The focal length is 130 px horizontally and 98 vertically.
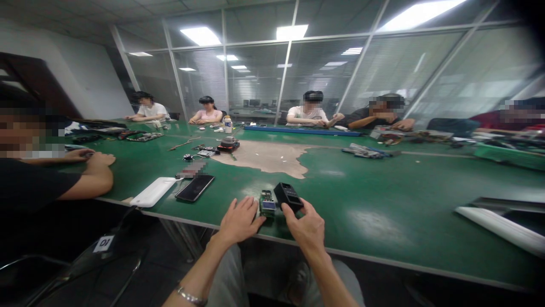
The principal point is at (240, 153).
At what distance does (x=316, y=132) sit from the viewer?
1.322m

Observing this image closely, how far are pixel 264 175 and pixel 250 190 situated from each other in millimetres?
143

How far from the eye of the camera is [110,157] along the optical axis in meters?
0.744

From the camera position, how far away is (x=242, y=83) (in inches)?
286.83

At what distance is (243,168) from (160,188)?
0.355 m

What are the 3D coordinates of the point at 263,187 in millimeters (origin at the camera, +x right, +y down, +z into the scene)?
(89, 176, 515)

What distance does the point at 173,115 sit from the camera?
287.8 cm

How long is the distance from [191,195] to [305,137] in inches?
51.00

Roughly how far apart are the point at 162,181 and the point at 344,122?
2670mm

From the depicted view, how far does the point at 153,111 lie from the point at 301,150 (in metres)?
2.772

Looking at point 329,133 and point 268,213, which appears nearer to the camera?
point 268,213

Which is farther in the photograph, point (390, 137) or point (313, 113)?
point (313, 113)

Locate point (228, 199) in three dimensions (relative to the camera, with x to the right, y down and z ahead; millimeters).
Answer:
(-40, 208, 442)

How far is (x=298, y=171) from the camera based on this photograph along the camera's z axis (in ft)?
2.107

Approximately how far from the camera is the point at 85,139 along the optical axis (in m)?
1.145

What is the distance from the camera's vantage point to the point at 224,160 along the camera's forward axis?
729 millimetres

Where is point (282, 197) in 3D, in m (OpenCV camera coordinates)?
(0.120, 0.167, 0.375)

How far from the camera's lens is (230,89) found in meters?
7.369

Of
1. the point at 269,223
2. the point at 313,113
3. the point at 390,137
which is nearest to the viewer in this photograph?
the point at 269,223

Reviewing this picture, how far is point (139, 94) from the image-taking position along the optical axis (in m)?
2.286

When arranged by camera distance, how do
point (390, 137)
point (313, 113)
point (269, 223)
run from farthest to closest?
1. point (313, 113)
2. point (390, 137)
3. point (269, 223)

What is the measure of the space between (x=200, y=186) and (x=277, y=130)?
113.0 centimetres

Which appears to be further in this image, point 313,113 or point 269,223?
point 313,113
